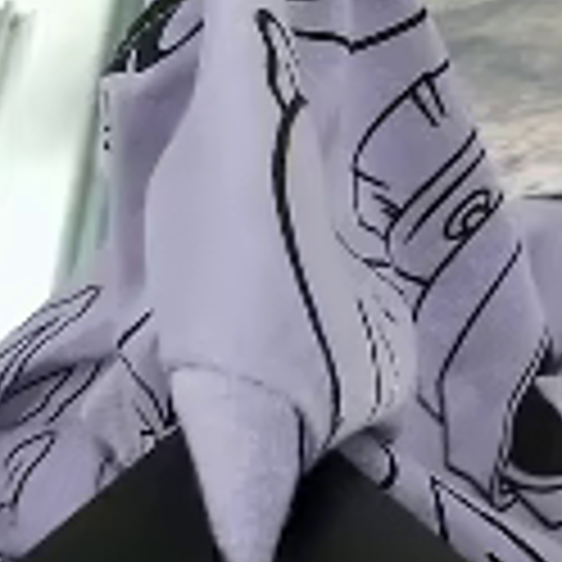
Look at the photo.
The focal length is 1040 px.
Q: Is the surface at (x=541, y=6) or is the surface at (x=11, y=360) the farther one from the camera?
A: the surface at (x=541, y=6)
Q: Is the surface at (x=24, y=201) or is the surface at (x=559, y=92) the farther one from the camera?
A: the surface at (x=24, y=201)
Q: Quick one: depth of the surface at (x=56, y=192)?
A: about 68.0 cm
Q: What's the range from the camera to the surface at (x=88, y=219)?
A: about 64.7 cm
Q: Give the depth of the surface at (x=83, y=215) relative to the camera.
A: about 65.4 cm
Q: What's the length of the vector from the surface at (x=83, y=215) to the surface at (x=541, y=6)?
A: about 30.4 cm
